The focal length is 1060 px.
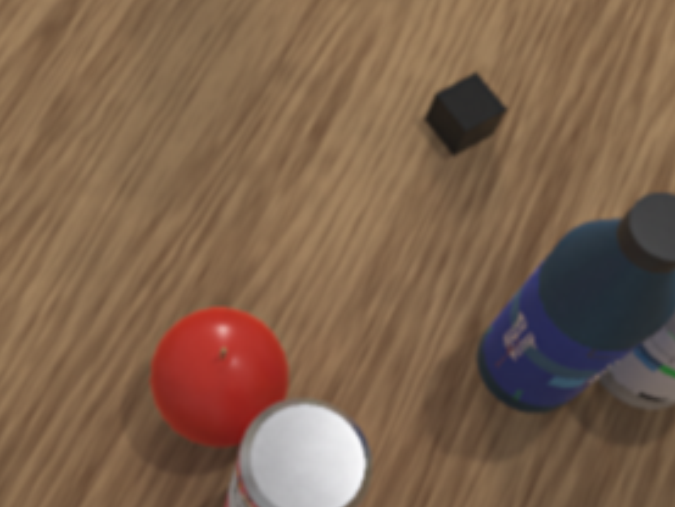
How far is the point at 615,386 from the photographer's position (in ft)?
1.937

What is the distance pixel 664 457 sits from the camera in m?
0.588

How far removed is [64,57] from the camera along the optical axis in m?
0.635

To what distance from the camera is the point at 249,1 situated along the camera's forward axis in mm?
671
